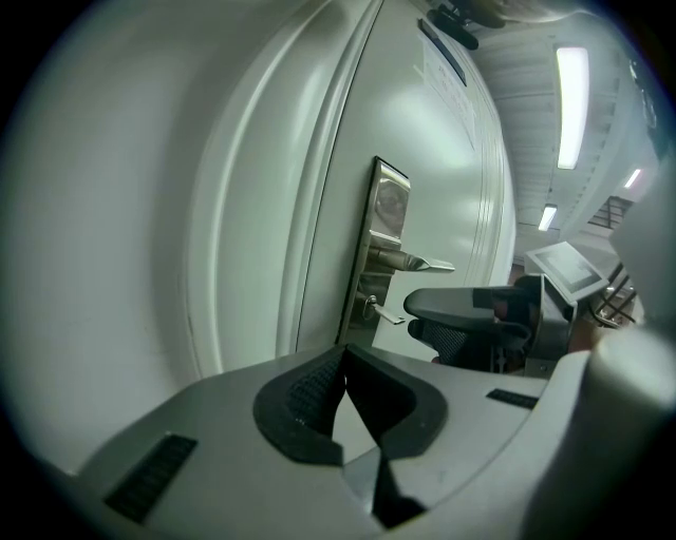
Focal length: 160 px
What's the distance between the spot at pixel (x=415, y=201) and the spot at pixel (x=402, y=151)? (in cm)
Roughly 8.3 cm.
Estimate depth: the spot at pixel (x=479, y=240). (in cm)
Roughly 48.3 cm.
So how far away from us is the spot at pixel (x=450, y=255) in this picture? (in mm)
Roughly 355 mm.
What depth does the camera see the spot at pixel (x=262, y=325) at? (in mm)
Roughly 143 mm.
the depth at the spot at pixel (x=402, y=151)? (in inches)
Roughly 7.9 in.
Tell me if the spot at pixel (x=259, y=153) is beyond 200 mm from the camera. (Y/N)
N.
